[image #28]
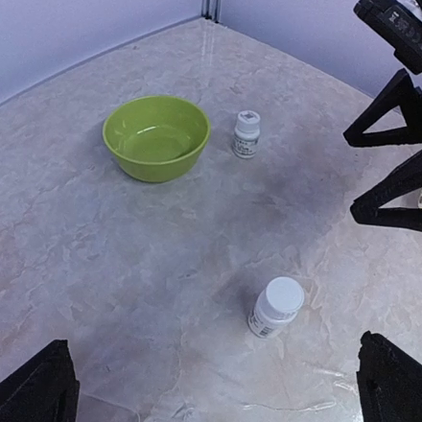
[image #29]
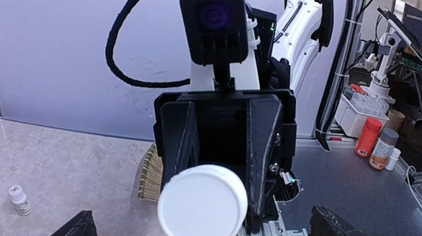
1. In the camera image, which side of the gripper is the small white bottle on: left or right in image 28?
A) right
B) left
A)
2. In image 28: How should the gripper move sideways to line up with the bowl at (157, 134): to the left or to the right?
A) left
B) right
A)
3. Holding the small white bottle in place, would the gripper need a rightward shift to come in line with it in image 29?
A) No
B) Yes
A)
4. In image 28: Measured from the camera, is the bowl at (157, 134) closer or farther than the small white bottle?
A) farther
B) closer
A)
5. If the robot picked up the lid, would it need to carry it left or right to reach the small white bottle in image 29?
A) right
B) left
B)
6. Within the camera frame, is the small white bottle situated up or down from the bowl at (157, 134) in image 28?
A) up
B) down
B)
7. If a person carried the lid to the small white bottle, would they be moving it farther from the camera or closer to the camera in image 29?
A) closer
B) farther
B)
